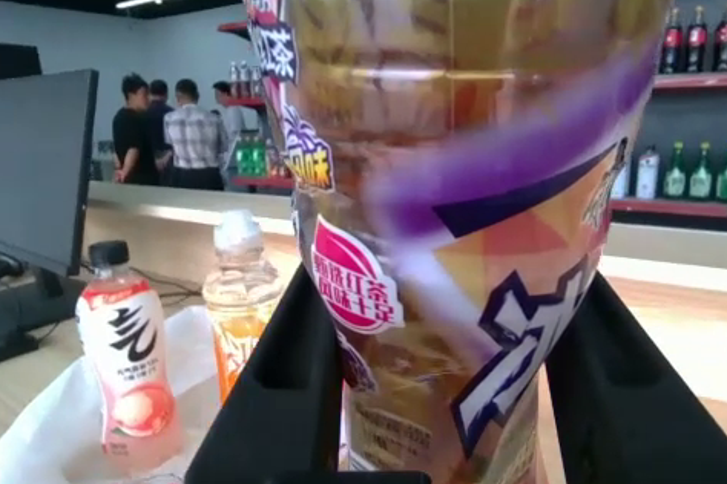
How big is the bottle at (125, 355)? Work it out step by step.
True size ≈ 21.1 cm
Endpoints: (108, 242), (144, 469)
Size in the image = √((144 − 108)² + (469 − 242)²) = 230 px
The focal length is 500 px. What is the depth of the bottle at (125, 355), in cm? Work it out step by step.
Depth = focal length × true size ÷ size in the image = 500 × 21.1 ÷ 230 = 45.9 cm
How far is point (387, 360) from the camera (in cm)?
8.2
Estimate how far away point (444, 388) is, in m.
0.084
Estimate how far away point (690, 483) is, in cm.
6.2
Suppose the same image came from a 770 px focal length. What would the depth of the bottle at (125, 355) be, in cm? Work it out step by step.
Depth = focal length × true size ÷ size in the image = 770 × 21.1 ÷ 230 = 70.6 cm
